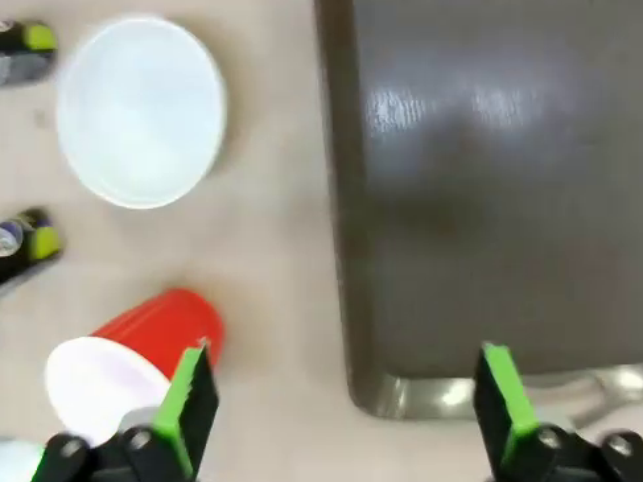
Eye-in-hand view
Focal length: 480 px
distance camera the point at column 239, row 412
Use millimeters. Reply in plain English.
The estimated depth of the point at column 239, row 412 from the camera is 378 mm.
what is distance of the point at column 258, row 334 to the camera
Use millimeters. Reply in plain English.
From the lens, the point at column 258, row 334 is about 347 mm away.
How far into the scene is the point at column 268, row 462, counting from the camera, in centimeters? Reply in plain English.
In this image, the depth of the point at column 268, row 462 is roughly 39.3 cm.
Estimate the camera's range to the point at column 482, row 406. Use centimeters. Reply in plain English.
The distance from the camera to the point at column 482, row 406 is 12.1 cm.
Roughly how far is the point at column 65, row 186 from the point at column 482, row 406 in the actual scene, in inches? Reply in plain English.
The 3D distance between the point at column 65, row 186 and the point at column 482, row 406 comes to 13.3 in.
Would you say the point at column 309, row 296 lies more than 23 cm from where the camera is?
yep
